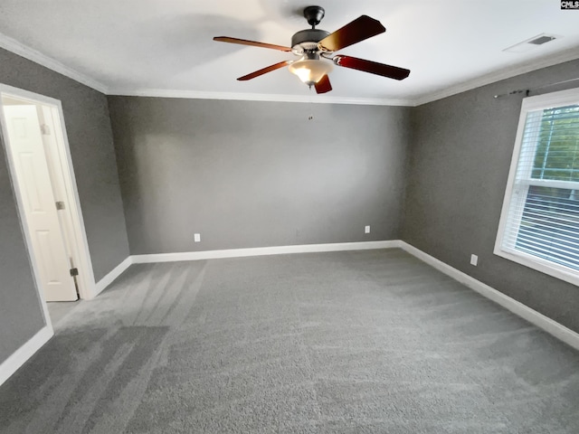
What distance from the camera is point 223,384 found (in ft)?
5.49

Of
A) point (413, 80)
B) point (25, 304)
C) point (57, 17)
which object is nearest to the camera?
point (57, 17)

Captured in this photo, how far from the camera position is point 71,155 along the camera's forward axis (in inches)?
98.3

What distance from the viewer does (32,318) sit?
1.96 metres

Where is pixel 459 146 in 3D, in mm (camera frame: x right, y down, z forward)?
(2050, -847, 3051)

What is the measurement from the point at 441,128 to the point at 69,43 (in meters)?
3.91

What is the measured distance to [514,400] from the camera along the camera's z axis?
155 cm

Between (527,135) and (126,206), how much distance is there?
4.62 meters

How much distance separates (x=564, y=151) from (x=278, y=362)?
289cm

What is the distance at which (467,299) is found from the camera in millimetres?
2676

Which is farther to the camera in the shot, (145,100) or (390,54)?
(145,100)

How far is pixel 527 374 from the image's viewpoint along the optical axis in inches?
68.6

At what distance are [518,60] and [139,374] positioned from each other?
3.91m

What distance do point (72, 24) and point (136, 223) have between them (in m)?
2.47

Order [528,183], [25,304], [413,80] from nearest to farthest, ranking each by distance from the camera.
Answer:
1. [25,304]
2. [528,183]
3. [413,80]

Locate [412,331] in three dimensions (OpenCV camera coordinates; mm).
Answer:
(1068, 997, 2199)

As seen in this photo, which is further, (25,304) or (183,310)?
(183,310)

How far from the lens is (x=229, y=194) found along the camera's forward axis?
12.0ft

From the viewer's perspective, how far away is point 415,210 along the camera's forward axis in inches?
154

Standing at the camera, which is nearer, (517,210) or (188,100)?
(517,210)

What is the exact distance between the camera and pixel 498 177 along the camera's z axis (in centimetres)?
261

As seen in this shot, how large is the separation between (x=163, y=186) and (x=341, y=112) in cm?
275

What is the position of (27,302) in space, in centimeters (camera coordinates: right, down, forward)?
(-199, 65, 192)
